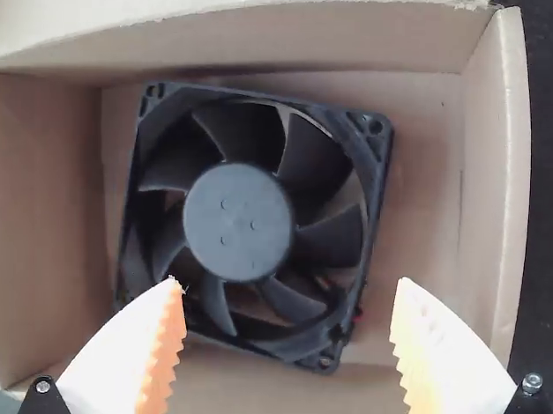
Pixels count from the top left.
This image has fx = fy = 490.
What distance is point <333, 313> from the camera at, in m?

0.180

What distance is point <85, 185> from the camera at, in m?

0.209

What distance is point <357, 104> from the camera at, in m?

0.189

